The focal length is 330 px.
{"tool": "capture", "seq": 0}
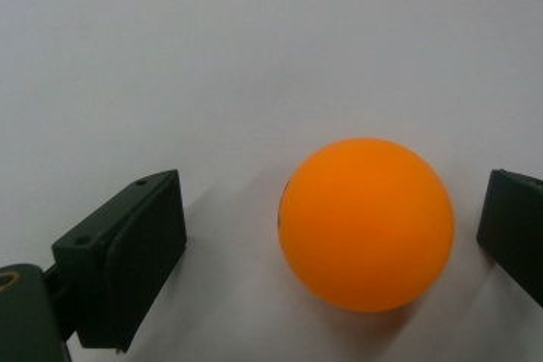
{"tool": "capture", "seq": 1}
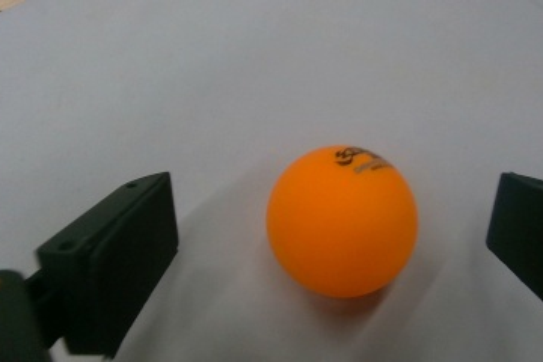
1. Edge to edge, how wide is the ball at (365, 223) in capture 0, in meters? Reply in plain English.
Best guess: 0.037 metres.
